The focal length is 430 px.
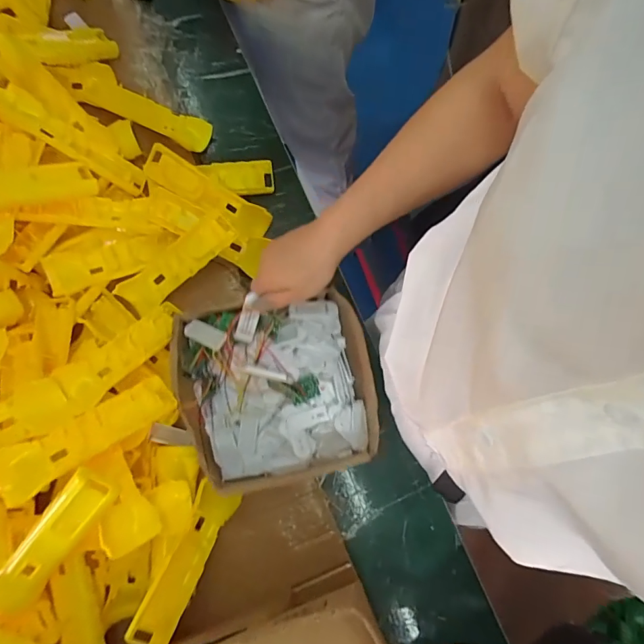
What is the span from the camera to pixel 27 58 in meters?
0.521

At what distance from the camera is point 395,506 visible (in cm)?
50.5

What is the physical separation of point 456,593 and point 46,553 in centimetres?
42.5

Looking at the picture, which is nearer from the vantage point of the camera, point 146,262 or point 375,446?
point 375,446

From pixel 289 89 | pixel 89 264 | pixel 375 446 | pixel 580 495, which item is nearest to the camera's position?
pixel 580 495

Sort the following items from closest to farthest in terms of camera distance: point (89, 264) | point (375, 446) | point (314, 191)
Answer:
point (375, 446) < point (89, 264) < point (314, 191)

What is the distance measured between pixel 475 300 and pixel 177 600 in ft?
1.414

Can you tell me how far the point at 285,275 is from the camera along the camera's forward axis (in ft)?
1.397

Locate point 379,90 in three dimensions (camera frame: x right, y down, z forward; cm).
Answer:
(20.4, -82.3, 153.6)

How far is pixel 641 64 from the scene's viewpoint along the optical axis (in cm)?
15.6

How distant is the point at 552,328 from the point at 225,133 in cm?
55.1

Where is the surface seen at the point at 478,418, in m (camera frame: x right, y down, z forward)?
(0.083, 0.051, 0.228)

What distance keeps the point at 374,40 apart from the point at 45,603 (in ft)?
5.271

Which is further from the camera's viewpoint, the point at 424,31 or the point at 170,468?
the point at 424,31

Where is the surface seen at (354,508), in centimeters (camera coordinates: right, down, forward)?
(3.9, 21.9, 50.4)

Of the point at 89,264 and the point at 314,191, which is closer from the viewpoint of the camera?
the point at 89,264

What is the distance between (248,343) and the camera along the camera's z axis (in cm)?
48.5

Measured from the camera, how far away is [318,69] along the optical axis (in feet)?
2.516

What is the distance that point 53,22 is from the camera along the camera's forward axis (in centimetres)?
62.0

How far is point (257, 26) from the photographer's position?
67.3 cm

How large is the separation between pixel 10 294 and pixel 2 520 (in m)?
0.239

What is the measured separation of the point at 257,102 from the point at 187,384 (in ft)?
1.351

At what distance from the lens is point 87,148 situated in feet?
1.769
